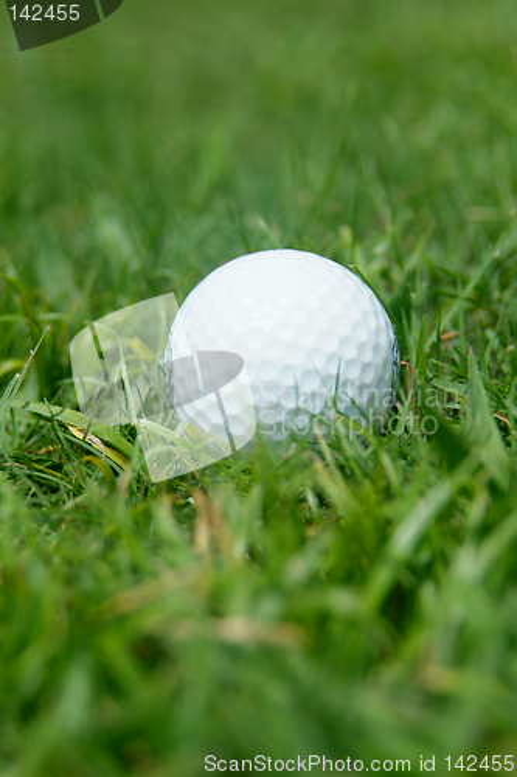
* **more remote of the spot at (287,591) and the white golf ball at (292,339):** white golf ball at (292,339)
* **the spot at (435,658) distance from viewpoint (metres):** 0.119
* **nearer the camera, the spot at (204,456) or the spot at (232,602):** spot at (232,602)
